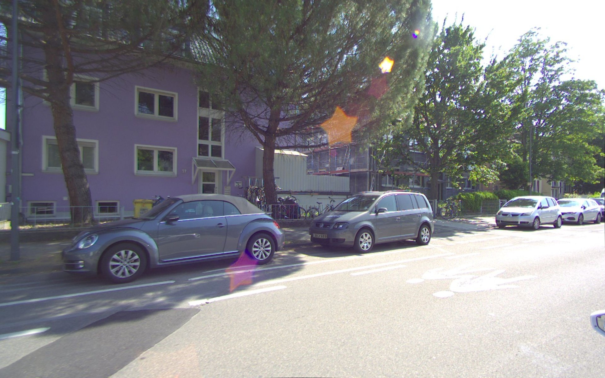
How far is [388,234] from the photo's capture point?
885 centimetres

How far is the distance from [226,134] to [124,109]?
495cm

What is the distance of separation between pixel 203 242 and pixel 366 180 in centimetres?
1739

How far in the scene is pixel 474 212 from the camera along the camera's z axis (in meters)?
20.6

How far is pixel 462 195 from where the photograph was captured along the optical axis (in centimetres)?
2008

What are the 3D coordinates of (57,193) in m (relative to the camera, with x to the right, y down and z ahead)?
(-10.57, 0.08, 13.26)

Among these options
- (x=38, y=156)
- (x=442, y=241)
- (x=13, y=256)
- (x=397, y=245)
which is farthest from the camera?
(x=38, y=156)

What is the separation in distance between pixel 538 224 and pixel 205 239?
14581 mm

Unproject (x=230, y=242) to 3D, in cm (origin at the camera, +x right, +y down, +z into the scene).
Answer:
(-150, 98, 626)

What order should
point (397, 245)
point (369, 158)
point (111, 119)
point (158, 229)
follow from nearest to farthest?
point (158, 229) → point (397, 245) → point (111, 119) → point (369, 158)

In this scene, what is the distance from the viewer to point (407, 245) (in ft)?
28.8

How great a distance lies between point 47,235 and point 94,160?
657cm

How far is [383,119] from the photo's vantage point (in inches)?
477

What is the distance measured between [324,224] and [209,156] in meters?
10.7

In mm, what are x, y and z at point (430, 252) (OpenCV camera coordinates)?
(3131, 1455, 7726)

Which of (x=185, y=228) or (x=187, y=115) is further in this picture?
(x=187, y=115)

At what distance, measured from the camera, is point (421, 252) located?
25.3ft

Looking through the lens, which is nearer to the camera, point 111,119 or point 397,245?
point 397,245

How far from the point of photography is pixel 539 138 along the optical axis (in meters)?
31.5

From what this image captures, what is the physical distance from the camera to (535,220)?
47.9ft

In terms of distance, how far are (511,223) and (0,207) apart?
68.4 feet

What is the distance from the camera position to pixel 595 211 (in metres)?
19.2

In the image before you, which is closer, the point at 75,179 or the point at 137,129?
the point at 75,179
